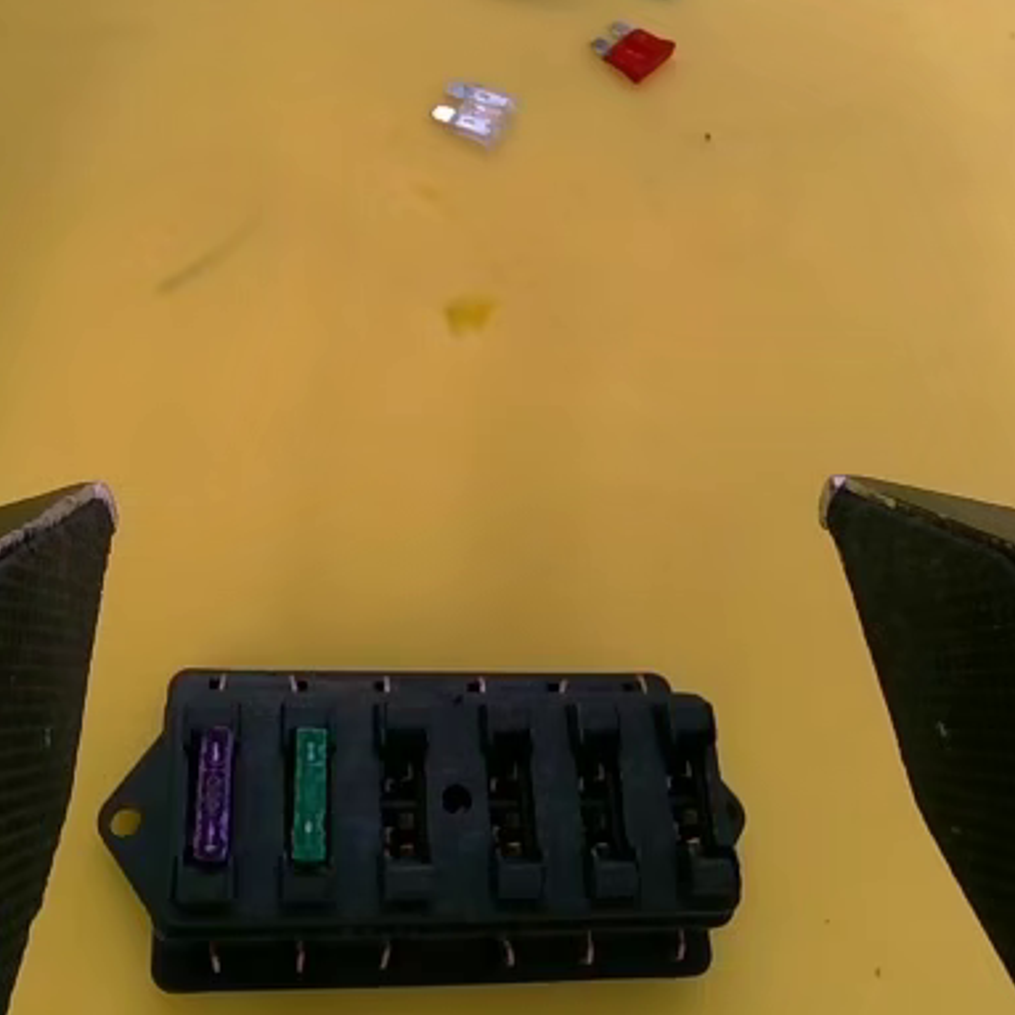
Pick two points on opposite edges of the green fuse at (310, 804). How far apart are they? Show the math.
Real size ≈ 2.0 cm
Edge pixels: (310, 730), (310, 865)
Size in pixels = 865 − 730 = 135 px
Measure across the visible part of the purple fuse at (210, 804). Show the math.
Real size ≈ 2.0 cm
Edge pixels: (209, 862), (213, 727)
Size in pixels = √((213 − 209)² + (862 − 727)²) = 135 px
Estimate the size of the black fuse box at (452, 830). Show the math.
Real size ≈ 10.6 cm
Edge pixels: (102, 830), (740, 830)
Size in pixels = 740 − 102 = 638 px
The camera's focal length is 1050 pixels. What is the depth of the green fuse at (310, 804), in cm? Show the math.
Distance = focal length × real size / size in pixels = 1050 × 2.0 / 135 = 15.6 cm
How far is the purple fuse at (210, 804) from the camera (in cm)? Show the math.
Distance = focal length × real size / size in pixels = 1050 × 2.0 / 135 = 15.6 cm
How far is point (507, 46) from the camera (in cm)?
28.9
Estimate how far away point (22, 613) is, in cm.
7.9
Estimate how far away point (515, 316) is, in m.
0.245
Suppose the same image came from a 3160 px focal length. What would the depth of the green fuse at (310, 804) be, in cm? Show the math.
Distance = focal length × real size / size in pixels = 3160 × 2.0 / 135 = 46.8 cm
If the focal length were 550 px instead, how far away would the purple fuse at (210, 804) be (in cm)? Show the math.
Distance = focal length × real size / size in pixels = 550 × 2.0 / 135 = 8.1 cm
